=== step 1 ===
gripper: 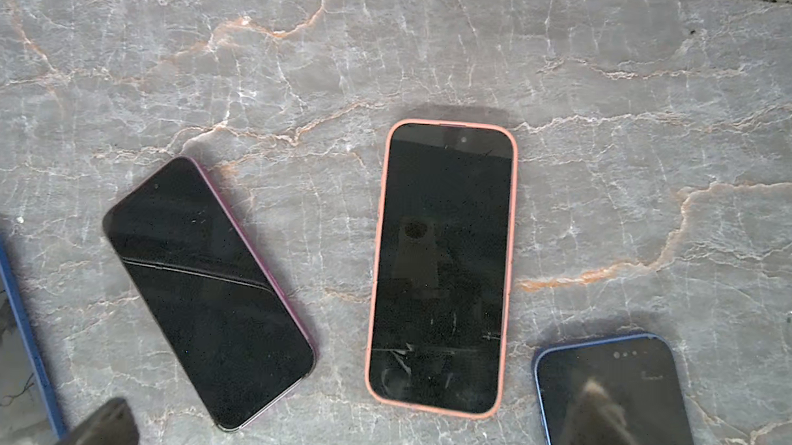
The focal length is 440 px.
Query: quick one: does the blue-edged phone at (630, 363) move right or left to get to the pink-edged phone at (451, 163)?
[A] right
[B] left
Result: [B] left
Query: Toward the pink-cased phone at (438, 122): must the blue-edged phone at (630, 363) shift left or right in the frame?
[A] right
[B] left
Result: [B] left
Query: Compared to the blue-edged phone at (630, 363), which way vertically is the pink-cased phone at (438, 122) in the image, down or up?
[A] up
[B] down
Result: [A] up
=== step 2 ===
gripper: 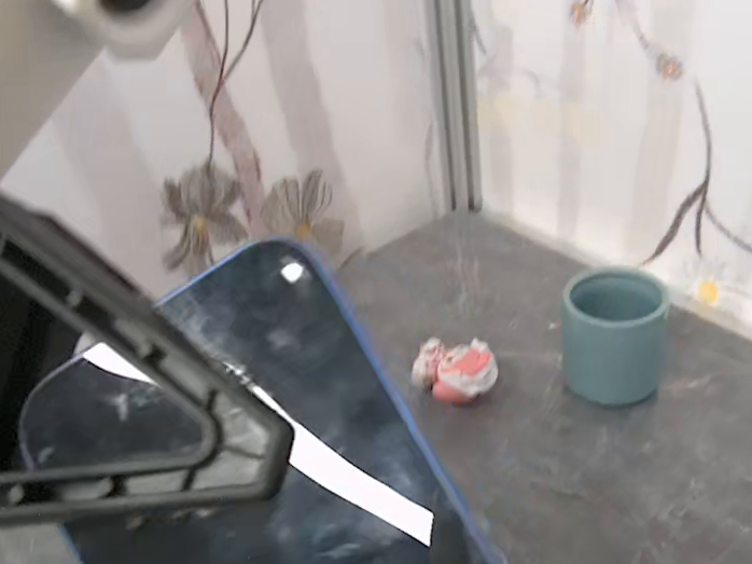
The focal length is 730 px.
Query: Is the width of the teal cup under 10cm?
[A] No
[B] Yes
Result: [B] Yes
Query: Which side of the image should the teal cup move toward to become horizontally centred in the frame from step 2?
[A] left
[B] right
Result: [A] left
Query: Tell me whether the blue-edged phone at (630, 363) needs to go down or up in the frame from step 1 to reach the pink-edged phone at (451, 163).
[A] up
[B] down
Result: [A] up
